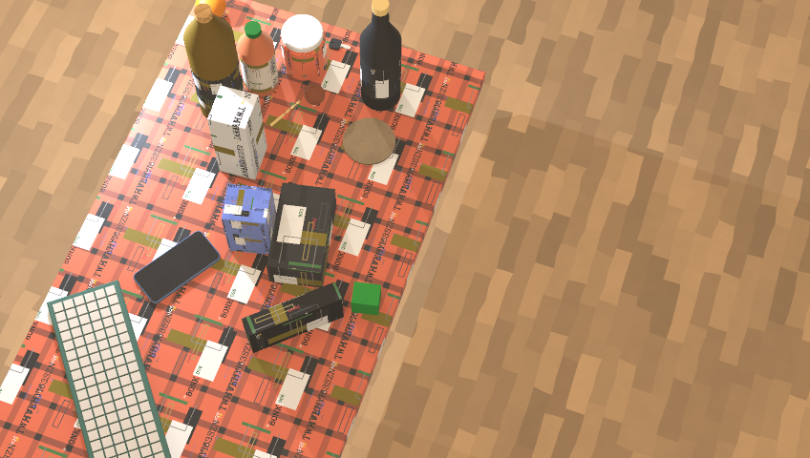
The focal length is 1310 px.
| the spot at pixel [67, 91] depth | 11.2 feet. |
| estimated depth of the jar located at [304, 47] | 8.0 feet. |
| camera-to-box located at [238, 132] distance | 7.5 feet. |
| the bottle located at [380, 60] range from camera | 7.7 feet. |
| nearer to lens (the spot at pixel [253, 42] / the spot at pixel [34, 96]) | The spot at pixel [253, 42]. |
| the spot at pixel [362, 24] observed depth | 11.5 feet. |
